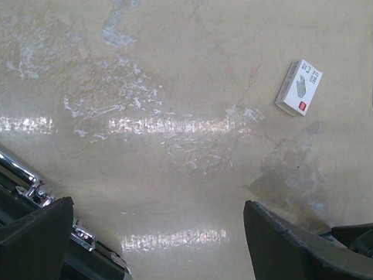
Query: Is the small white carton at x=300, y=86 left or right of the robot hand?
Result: Right.
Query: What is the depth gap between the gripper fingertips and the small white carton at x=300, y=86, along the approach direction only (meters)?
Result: 0.185 m.
